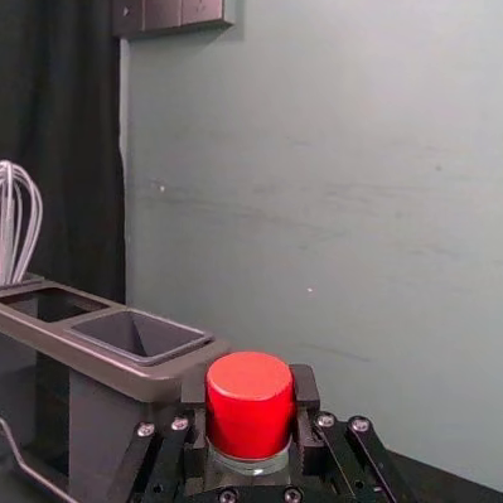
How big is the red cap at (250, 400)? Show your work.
True size ~ 2.9 cm
Edges: (250, 352), (250, 459)
Size in the image = 459 - 352 = 107 px
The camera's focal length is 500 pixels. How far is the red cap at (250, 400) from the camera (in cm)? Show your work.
Depth = focal length * true size / size in the image = 500 * 2.9 / 107 = 13.6 cm
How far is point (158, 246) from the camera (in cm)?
100.3
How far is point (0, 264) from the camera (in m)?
0.347
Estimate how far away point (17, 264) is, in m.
0.343
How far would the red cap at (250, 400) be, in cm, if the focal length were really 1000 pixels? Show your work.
Depth = focal length * true size / size in the image = 1000 * 2.9 / 107 = 27.1 cm
